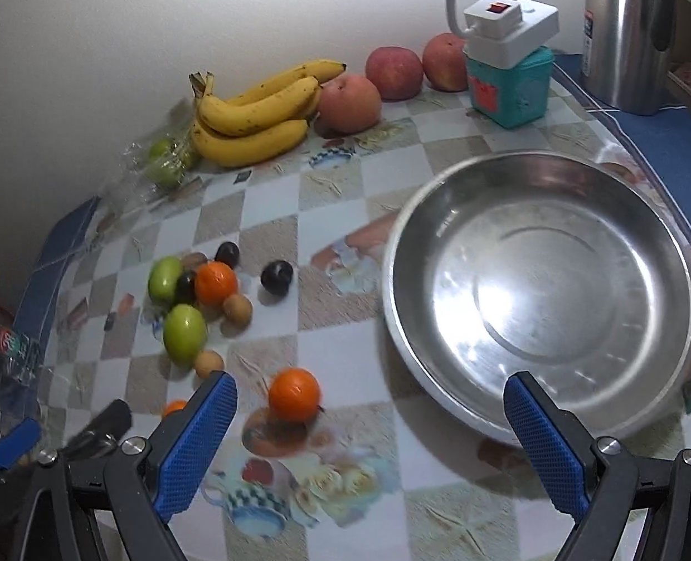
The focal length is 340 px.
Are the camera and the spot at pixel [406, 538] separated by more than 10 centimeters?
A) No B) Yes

B

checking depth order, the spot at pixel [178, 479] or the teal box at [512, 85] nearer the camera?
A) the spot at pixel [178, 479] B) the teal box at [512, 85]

A

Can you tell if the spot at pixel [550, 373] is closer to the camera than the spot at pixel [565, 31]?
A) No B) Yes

B

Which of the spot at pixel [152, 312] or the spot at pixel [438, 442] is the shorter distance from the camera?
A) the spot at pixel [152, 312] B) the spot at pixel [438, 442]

B

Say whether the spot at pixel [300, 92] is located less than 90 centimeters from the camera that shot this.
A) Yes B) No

A

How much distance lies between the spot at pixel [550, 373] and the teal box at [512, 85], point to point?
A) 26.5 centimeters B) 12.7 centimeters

A

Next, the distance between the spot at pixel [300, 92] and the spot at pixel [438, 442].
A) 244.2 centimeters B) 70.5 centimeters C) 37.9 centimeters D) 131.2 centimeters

C

